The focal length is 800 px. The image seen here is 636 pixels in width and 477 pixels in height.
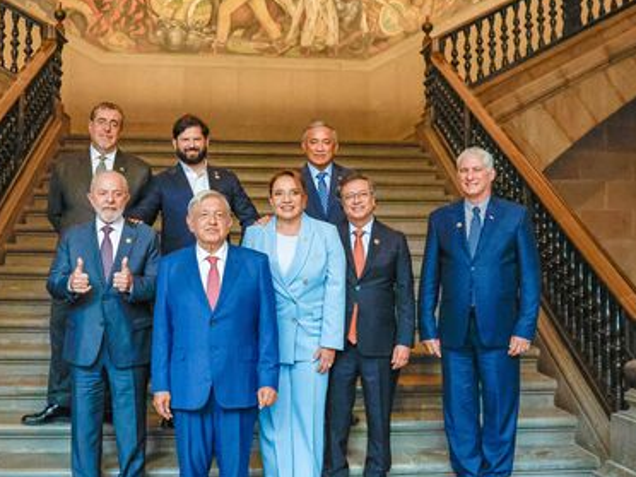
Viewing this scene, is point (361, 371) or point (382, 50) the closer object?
point (361, 371)

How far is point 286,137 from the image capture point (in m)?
9.99

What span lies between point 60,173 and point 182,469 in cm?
177

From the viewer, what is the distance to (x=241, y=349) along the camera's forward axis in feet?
10.1

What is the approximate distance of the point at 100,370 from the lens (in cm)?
324

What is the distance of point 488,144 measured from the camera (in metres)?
5.97

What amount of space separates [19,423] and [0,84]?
14.4 feet

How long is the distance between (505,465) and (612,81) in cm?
548

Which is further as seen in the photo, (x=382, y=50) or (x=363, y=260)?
(x=382, y=50)

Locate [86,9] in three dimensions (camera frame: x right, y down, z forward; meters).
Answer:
(-2.76, -2.73, 9.43)

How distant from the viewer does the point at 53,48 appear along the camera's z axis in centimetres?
693

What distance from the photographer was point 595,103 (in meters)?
8.00

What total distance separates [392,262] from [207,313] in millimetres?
877

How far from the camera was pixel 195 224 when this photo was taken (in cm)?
306

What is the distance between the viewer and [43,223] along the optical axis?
588 cm

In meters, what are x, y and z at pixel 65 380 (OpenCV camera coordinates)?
(-1.24, 0.70, 3.89)

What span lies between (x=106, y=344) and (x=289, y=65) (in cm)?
730

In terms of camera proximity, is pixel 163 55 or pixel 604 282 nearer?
pixel 604 282

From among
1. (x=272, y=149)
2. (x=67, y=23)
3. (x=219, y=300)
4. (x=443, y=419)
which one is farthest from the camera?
(x=67, y=23)

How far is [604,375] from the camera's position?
4.11m

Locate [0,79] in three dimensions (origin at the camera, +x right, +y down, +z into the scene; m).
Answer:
(-2.95, -1.48, 7.34)

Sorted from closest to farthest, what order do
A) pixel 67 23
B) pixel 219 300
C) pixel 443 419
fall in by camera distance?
1. pixel 219 300
2. pixel 443 419
3. pixel 67 23

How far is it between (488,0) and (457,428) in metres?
7.42
